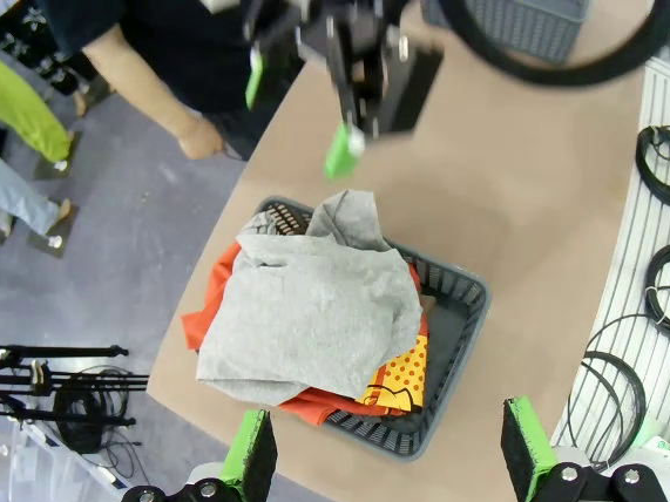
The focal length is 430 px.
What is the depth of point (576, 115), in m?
0.616
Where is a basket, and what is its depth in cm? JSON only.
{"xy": [541, 28], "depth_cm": 56.7}
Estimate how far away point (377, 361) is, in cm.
40.1
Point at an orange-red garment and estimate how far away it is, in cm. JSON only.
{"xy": [315, 405], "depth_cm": 43.8}
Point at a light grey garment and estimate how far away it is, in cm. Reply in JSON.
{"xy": [317, 311], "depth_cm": 38.0}
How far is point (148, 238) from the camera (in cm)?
165.4
